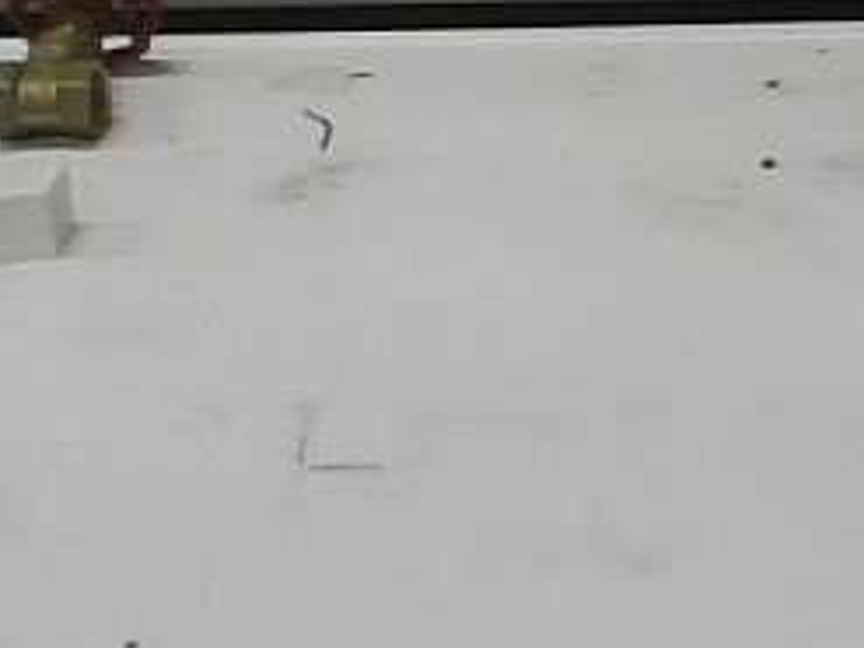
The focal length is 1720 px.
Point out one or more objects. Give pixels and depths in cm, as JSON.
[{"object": "brass valve red handle", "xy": [85, 5], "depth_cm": 60.0}]
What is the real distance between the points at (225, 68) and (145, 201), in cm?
10.6
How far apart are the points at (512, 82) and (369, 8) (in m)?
0.08
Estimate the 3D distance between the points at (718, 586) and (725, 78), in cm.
28.2
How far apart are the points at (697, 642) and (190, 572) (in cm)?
11.1
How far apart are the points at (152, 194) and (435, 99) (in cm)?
10.9
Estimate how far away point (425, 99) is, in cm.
60.3
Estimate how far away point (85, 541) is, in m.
0.38
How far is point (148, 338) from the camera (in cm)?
45.8
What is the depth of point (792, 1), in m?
0.67
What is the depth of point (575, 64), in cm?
63.2
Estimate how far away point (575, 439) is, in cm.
41.5
